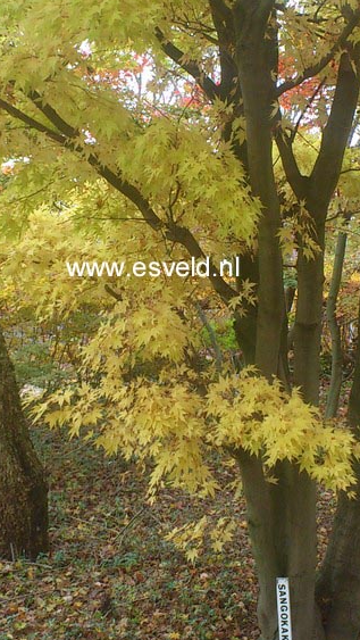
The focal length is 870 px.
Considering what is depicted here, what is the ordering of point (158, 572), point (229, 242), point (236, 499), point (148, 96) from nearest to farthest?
1. point (229, 242)
2. point (148, 96)
3. point (158, 572)
4. point (236, 499)

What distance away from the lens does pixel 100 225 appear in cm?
399

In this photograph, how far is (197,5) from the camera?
3460 mm

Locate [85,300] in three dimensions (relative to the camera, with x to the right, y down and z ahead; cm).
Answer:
(-45, -10, 419)

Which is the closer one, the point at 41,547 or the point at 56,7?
the point at 56,7

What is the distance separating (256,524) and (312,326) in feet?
3.34

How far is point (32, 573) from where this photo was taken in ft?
20.5

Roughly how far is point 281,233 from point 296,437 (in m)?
1.03

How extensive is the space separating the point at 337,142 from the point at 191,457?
5.33 ft

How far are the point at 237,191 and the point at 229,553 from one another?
3.86 meters

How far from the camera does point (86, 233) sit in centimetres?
404

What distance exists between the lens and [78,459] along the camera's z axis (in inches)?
346

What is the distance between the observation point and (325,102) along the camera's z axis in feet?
15.2

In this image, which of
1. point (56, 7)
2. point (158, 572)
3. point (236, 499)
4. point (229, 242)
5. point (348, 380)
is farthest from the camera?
point (348, 380)

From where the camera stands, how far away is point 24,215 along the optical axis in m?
3.78

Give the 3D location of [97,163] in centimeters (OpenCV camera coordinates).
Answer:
(-33, -63, 347)

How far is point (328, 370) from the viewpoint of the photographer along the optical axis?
1163 cm

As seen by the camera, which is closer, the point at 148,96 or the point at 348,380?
the point at 148,96

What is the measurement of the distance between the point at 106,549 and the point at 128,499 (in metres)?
1.14

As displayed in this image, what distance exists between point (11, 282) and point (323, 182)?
162 cm

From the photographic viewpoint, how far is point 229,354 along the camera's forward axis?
24.0ft

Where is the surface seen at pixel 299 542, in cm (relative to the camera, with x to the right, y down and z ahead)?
(60, 111, 448)
